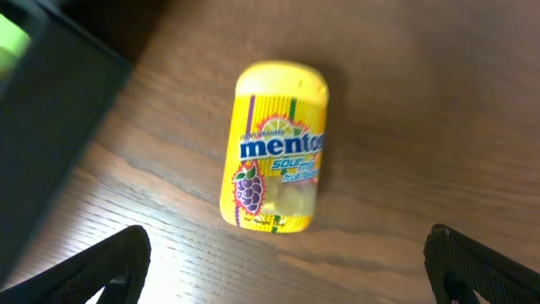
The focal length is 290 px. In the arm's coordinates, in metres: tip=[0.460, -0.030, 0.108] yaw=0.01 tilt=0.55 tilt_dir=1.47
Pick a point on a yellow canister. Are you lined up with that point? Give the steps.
Yellow canister: at (269, 193)
Going straight down, the gripper lands at: (276, 221)
Gap right in the image ≈ -0.004 m
Gap up in the image ≈ 0.014 m
Image right, in the arm's axes = (cos(yaw), sin(yaw)) = (cos(0.01), sin(0.01)) = (1.000, 0.010)
Image up, in the arm's axes = (-sin(yaw), cos(yaw)) = (-0.010, 1.000)
Move = gap right × image right + gap up × image up = -0.004 × (1.000, 0.010) + 0.014 × (-0.010, 1.000) = (-0.004, 0.014) m
New position = tip + move = (0.460, -0.030) + (-0.004, 0.014) = (0.456, -0.016) m
Distance to move = √((-0.004)² + 0.014²) = 0.015 m
Lined up (within 0.02 m)? 0.015 < 0.02, so yes
